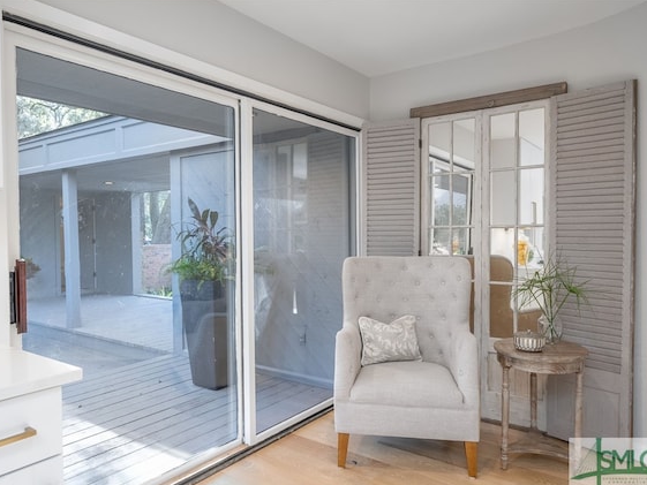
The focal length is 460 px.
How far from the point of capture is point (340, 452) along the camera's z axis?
246cm

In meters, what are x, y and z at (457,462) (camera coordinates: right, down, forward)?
(0.73, 1.20, 2.52)

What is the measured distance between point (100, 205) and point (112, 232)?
5.0 inches

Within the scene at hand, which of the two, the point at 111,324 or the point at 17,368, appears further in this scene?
the point at 111,324

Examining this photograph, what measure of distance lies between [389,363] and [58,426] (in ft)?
6.07

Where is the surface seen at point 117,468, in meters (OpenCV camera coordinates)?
(-0.94, 1.03, 2.10)

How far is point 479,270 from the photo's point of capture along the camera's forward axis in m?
3.15

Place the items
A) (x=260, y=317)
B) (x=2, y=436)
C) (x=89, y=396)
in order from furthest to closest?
(x=260, y=317)
(x=89, y=396)
(x=2, y=436)

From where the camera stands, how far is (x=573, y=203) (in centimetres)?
273

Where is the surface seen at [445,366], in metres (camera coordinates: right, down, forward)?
(0.73, 0.74, 2.77)

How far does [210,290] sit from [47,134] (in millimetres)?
1105

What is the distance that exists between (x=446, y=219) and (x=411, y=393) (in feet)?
4.56

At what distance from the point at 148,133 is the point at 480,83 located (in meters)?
2.22

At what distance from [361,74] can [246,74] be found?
4.16ft

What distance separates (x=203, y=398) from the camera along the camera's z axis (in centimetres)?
253

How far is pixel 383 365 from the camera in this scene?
2.68 m

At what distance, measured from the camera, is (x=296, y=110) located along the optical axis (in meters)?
3.03

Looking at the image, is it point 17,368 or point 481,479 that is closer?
point 17,368

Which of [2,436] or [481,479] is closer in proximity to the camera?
[2,436]

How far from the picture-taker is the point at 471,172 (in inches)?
125

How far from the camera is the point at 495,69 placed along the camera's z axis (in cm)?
313

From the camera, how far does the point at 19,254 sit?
1.73m

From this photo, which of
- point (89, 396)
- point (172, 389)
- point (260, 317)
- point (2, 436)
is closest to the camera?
point (2, 436)
